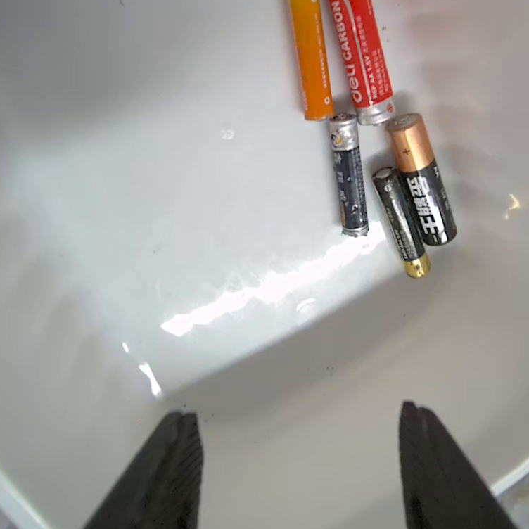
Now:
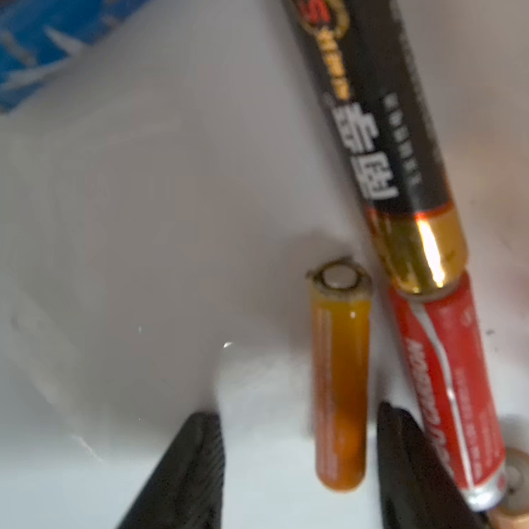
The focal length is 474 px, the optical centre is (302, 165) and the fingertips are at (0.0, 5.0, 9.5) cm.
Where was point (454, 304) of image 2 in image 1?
out of view
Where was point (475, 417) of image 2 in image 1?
[370, 53]
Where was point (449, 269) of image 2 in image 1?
out of view
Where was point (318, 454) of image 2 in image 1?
[294, 94]
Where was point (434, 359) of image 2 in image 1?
[345, 12]
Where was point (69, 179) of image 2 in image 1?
out of view
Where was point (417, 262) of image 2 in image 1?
out of view
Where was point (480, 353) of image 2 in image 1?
[371, 12]
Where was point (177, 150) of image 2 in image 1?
out of view
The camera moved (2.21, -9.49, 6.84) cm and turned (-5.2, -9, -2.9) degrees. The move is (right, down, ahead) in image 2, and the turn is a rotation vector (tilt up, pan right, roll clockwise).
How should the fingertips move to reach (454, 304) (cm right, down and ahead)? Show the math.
Match in image 1: out of view, so can't triangulate
Estimated depth: about 8.0 cm
Right of the camera: about 2.6 cm
Down from the camera: about 2.2 cm
Offset = (right, down, depth) - fingertips = (2.6, 2.2, 8.0) - (0.0, 5.0, 9.5) = (2.6, -2.8, -1.5) cm
Between the fingers? no
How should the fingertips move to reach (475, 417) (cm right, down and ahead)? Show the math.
Match in image 1: (370, 53)
Lens distortion: small
Corrected for the turn = (370, 53) rotated by (5.2, 9, 2.9) degrees = (459, 7)
Shift in y = 7 - 417 = -410 px
Pixels from centre = 7 - 165 = -158 px
Depth = (focal length * move down - pixels from centre * move ahead) / shift = (474 * (-9.49) - (-158) * 6.84) / (-410) = (-4498.26 - (-1080.72)) / (-410) = -3417.54 / (-410) = 8.3 cm
Right of the camera: about 3.1 cm
Down from the camera: about 4.1 cm
Offset = (right, down, depth) - fingertips = (3.1, 4.1, 8.3) - (0.0, 5.0, 9.5) = (3.1, -0.9, -1.2) cm
Between the fingers? maybe
